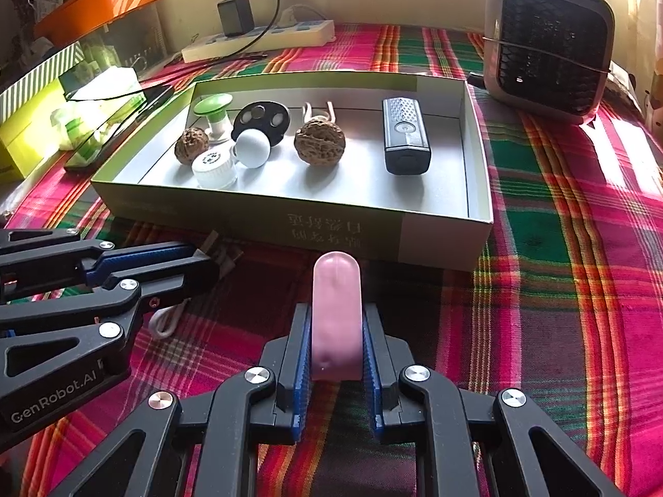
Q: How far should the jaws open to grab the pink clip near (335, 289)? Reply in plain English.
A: 17mm
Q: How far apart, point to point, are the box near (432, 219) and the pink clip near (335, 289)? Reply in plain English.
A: I'd say 47mm.
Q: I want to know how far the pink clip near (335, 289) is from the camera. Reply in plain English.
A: I'd say 113mm.
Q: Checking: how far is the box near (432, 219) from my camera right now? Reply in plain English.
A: It's 121mm away.
